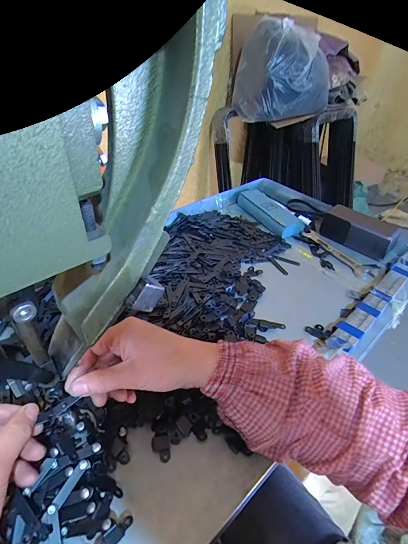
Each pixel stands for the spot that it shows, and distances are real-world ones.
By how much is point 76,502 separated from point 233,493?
0.451 ft

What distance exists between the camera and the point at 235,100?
1306 millimetres

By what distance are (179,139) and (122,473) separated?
0.984 ft

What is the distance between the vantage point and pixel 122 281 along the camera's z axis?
0.200 meters

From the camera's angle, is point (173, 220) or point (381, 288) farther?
point (173, 220)

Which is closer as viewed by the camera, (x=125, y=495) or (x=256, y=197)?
(x=125, y=495)

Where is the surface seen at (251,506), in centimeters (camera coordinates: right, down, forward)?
(6.7, 33.1, 44.2)

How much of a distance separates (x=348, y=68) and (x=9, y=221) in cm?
162.1

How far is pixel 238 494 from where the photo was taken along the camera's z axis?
286 millimetres

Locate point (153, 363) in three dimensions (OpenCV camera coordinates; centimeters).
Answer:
(-4.6, 8.2, 28.1)

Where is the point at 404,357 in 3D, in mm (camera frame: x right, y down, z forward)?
(959, 409, 1500)

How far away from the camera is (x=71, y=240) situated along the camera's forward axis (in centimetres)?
16.1

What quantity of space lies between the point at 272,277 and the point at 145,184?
0.375 m

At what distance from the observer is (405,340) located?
1522 mm

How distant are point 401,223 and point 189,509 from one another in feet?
8.022

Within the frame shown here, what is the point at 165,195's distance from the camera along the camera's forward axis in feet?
0.613

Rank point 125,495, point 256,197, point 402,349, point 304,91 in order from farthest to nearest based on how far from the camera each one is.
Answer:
point 402,349
point 304,91
point 256,197
point 125,495

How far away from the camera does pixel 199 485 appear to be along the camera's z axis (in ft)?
0.977

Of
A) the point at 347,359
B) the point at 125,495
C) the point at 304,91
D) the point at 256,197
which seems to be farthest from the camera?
the point at 304,91

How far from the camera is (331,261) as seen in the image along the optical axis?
566 mm

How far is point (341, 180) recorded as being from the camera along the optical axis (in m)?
1.654

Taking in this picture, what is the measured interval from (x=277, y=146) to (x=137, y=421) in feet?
4.820

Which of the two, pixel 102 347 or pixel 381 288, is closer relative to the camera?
pixel 102 347
